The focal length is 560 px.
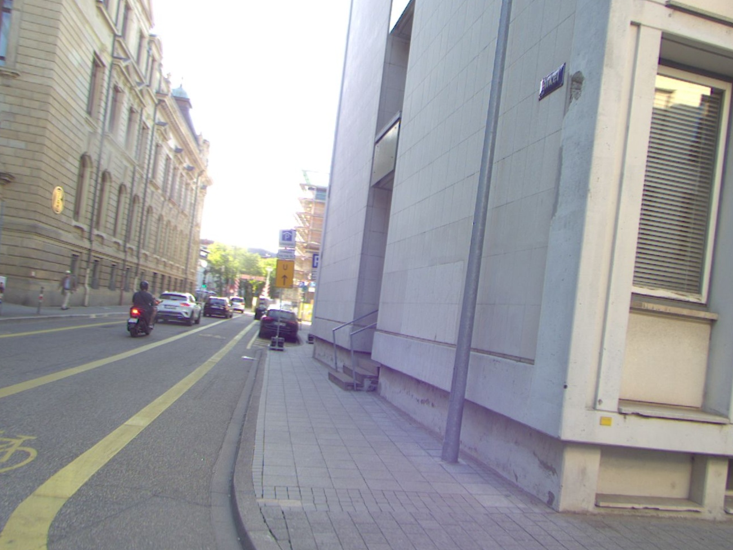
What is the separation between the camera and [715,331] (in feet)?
16.5

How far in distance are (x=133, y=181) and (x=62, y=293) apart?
1284 cm

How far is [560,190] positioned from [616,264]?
764 millimetres

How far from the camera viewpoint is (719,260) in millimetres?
5085

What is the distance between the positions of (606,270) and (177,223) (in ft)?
176

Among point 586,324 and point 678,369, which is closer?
point 586,324

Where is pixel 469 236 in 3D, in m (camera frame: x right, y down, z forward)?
(1.21, -0.43, 6.66)

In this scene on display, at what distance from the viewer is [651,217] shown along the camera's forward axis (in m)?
4.96

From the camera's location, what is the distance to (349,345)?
11938mm

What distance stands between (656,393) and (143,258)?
43159 mm

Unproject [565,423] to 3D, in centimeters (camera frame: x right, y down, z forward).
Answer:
(156, 113, 434)

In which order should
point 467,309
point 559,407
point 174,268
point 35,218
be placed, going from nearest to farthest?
point 559,407 < point 467,309 < point 35,218 < point 174,268

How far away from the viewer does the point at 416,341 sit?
786cm

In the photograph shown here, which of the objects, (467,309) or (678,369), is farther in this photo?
(467,309)

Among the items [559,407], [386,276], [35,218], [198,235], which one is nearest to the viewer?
[559,407]

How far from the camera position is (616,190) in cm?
454

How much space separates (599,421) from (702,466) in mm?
1325

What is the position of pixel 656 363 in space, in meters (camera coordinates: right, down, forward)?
(2.51, 0.74, 4.83)

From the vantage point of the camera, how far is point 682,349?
491 cm

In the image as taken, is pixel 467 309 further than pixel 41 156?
No

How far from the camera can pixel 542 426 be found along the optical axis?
4587mm

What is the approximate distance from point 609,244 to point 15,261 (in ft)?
81.3

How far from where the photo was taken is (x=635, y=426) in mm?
4488
